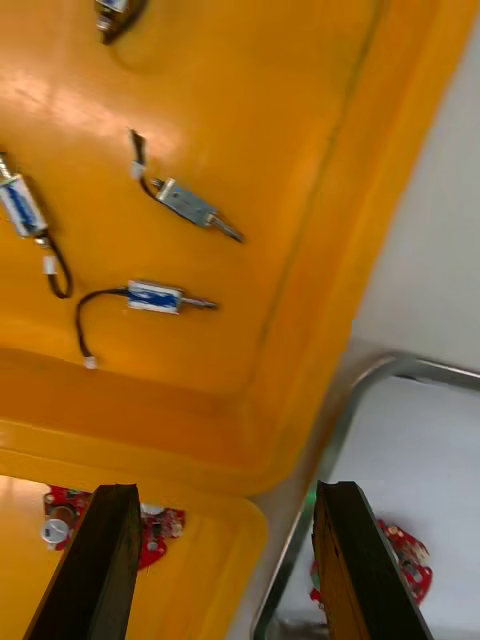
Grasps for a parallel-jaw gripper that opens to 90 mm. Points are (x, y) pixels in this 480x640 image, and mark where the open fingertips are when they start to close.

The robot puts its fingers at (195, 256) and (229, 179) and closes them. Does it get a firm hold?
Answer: Yes

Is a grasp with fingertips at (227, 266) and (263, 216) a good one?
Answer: No

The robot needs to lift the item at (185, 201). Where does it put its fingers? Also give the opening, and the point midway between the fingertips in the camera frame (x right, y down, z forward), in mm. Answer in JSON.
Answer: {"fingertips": [[186, 242], [219, 187]], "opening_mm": 36, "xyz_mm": [-16, -54, 225]}

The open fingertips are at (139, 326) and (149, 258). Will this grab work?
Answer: Yes

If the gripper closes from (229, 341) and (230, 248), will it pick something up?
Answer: No

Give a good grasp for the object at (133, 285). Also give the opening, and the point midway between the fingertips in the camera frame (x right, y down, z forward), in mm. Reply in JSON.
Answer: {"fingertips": [[149, 324], [152, 260]], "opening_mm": 39, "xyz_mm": [-47, -10, 233]}

